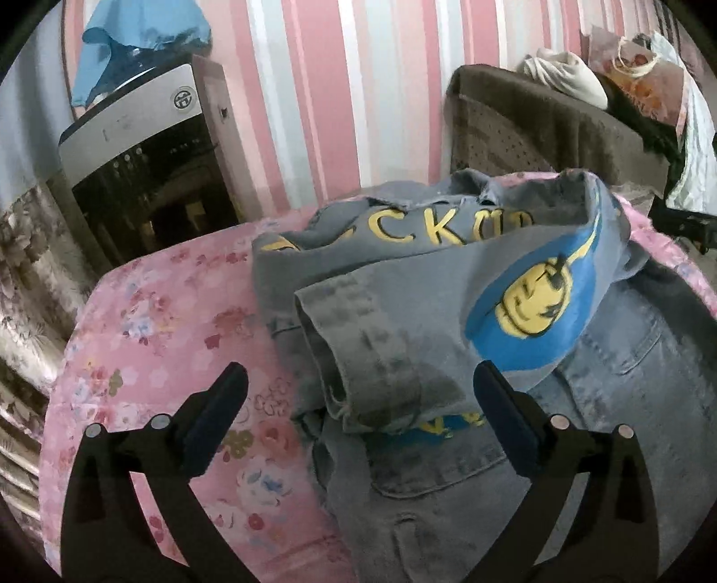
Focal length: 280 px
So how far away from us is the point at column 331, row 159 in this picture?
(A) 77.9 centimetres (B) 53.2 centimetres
A
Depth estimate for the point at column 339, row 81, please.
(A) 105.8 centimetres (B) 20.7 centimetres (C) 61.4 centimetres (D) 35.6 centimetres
C
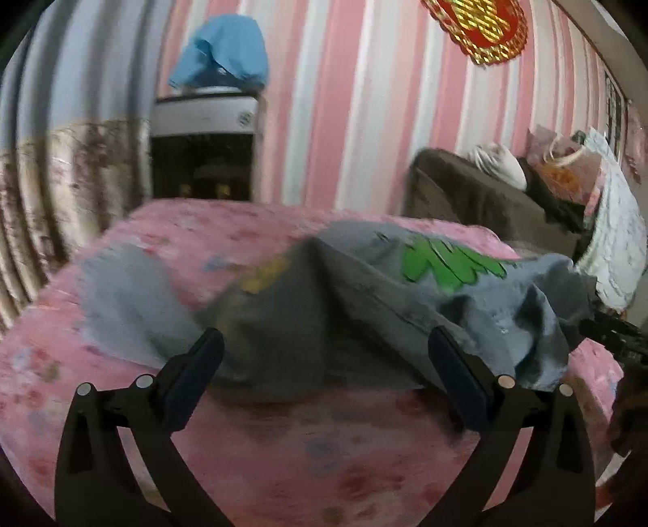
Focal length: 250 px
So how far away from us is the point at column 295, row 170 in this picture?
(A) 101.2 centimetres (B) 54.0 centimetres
A
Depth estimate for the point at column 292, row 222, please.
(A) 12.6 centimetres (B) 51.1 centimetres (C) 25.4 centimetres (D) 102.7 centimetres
B
